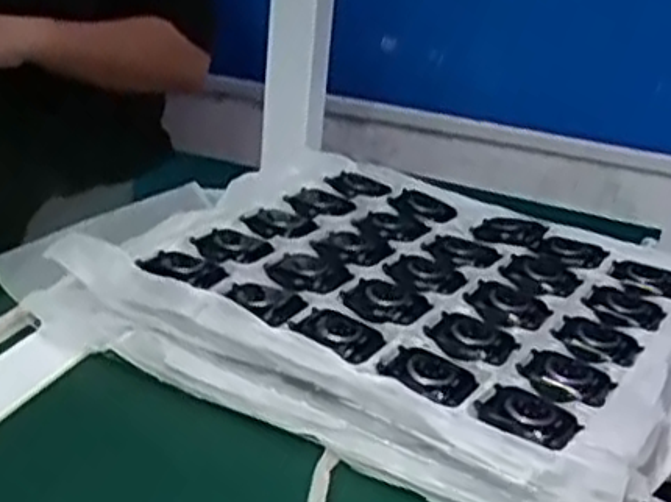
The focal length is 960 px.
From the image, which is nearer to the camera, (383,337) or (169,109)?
(383,337)

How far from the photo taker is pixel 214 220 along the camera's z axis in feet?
1.99

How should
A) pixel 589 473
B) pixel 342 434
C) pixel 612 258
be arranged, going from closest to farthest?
pixel 589 473
pixel 342 434
pixel 612 258

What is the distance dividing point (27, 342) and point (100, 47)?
57.2 cm

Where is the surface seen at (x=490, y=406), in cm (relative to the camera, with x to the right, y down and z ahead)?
(7.4, 7.4, 45.6)

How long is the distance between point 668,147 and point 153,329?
0.69 m

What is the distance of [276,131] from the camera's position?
75.2 centimetres

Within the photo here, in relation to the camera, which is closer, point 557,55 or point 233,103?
point 557,55

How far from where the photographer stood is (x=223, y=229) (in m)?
0.60

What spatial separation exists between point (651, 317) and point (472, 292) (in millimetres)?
104

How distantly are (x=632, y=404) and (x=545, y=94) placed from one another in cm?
64.6

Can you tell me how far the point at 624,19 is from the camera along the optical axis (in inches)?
31.93

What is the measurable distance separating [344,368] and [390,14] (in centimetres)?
77.9

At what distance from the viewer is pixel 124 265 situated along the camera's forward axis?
53.8 centimetres

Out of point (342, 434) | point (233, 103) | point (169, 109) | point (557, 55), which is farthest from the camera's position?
point (169, 109)

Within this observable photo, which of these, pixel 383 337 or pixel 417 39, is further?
pixel 417 39

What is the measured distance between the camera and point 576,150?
3.354 ft

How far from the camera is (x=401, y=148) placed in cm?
114.2

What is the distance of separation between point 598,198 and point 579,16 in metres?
0.27

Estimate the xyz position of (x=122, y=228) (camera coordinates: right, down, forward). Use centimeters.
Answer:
(-12.7, -1.3, 58.2)

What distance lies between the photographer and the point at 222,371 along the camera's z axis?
49.9 centimetres

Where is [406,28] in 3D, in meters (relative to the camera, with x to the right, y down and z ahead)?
(0.086, -0.269, 1.171)

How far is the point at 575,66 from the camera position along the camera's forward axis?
3.183ft
